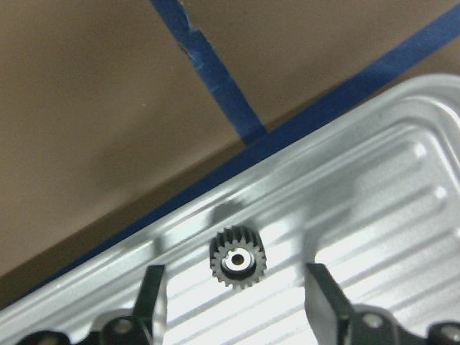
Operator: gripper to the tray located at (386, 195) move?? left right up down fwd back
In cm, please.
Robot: Right 5.8 cm, up 3.9 cm, back 0.6 cm.
